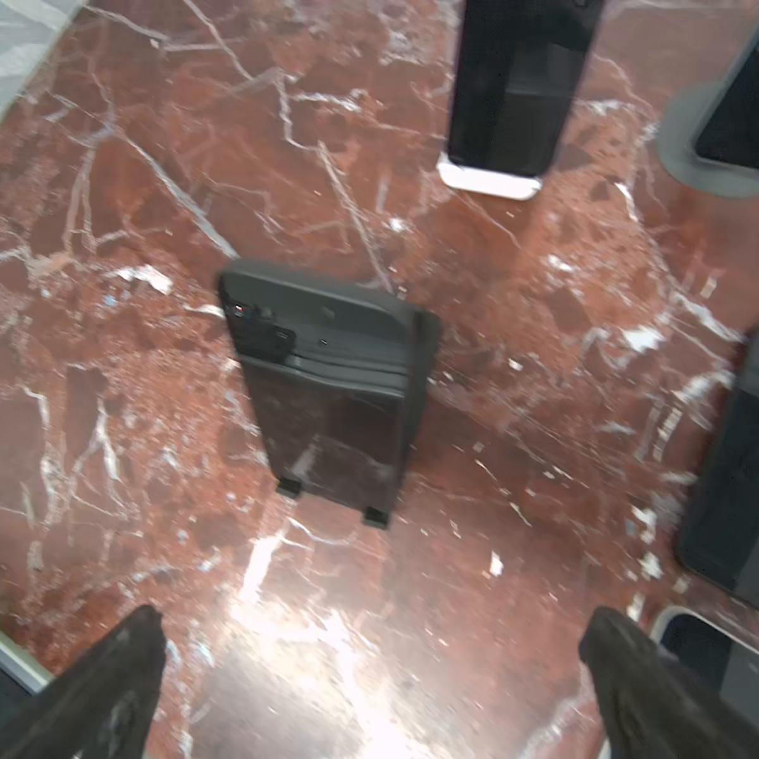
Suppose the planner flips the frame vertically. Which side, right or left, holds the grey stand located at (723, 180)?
Right

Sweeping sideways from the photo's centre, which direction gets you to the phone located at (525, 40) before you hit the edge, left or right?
Right

